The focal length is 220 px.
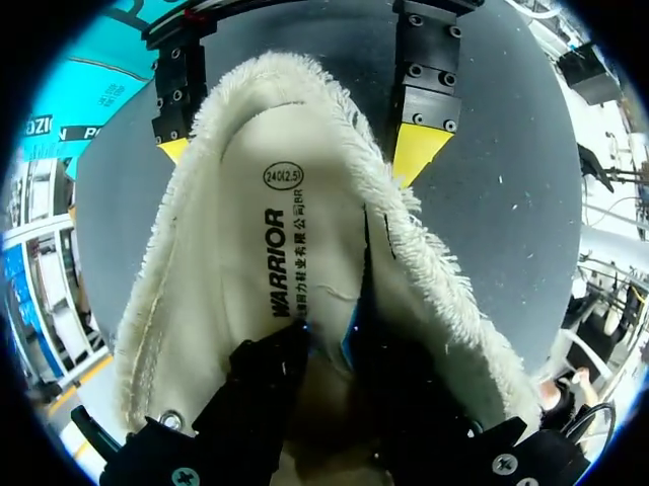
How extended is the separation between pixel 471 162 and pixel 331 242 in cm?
8.5

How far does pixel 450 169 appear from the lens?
90mm

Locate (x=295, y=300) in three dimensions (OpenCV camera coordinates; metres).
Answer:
(-0.016, 0.023, 0.093)

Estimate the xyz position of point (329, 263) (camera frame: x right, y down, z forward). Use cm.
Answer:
(-0.1, 0.6, 8.9)

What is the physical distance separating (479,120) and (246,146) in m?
0.122

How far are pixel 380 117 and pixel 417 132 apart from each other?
0.079 feet

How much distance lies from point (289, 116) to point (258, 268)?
6.7 cm

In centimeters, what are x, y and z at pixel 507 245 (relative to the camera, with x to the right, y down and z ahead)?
(10.4, -0.2, 9.4)

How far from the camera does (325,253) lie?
8.9 cm

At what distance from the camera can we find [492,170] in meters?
0.087

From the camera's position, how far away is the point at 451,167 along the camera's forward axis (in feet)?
0.295

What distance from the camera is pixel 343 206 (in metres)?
0.085

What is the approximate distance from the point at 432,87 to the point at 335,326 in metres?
0.112

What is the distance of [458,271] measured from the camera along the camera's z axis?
3.91 inches

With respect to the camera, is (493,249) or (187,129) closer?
(187,129)

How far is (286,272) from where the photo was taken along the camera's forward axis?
0.296 feet

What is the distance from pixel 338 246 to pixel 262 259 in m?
0.033

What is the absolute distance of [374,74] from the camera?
8.3 centimetres

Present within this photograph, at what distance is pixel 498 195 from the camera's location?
0.090 metres
